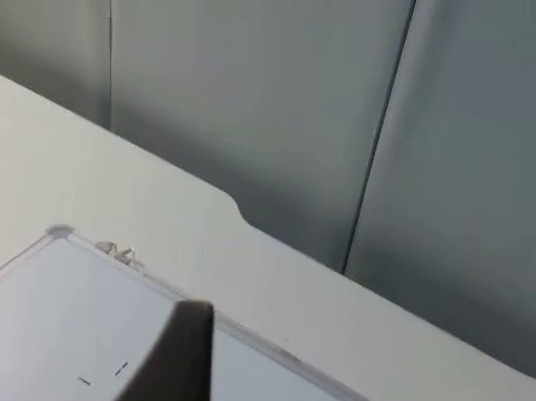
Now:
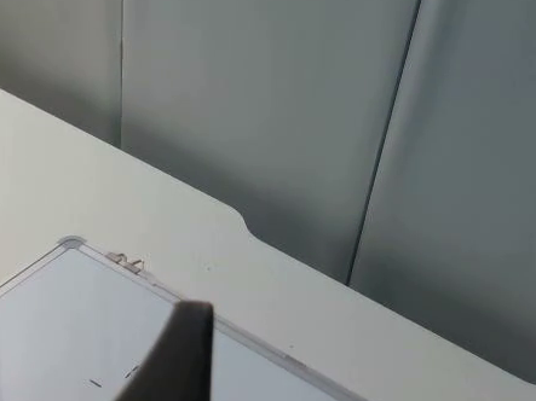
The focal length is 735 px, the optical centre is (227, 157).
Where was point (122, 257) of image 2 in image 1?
[112, 247]
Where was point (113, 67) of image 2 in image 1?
[103, 47]
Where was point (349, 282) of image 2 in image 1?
[344, 269]
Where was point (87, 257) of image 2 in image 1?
[77, 247]
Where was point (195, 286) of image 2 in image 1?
[188, 278]
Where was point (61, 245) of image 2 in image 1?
[49, 234]
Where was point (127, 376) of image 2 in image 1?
[118, 373]
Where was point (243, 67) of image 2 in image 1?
[238, 49]
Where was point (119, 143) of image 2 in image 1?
[109, 124]
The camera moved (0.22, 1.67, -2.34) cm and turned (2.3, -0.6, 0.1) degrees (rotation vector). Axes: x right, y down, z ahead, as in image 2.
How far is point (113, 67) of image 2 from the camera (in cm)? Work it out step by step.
Same point in image 1: (103, 47)
Lens distortion: small
Without the rotation = (103, 47) rotated by (-2.3, 0.6, -0.1) degrees = (111, 77)
Parallax in y = 77 - 67 = 10 px
Pixels from centre = 77 - 157 = -80 px
Depth = (focal length * move down - pixels from centre * move ahead) / parallax = (735 * 1.67 - (-80) * (-2.34)) / 10 = (1227.45 - 187.2) / 10 = 1040.25 / 10 = 104.0 cm
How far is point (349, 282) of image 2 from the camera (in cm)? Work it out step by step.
Same point in image 1: (344, 269)
Lens distortion: small
Without the rotation = (344, 269) rotated by (-2.3, 0.6, -0.1) degrees = (353, 299)
Parallax in y = 299 - 282 = 17 px
Pixels from centre = 299 - 157 = 142 px
Depth = (focal length * move down - pixels from centre * move ahead) / parallax = (735 * 1.67 - 142 * (-2.34)) / 17 = (1227.45 - (-332.28)) / 17 = 1559.73 / 17 = 91.7 cm
